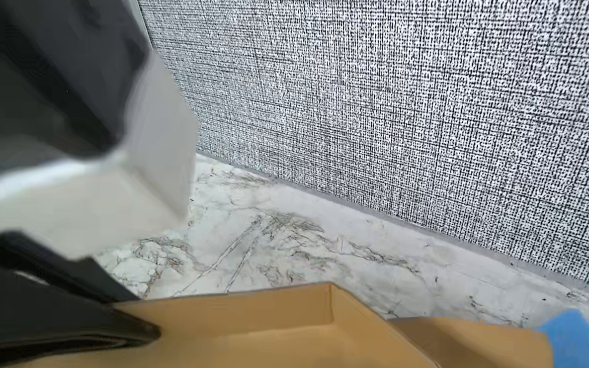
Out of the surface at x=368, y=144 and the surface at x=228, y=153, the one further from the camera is the surface at x=228, y=153.
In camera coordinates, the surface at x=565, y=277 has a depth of 348 millimetres.
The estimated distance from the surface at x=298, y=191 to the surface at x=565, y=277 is 386 millimetres.
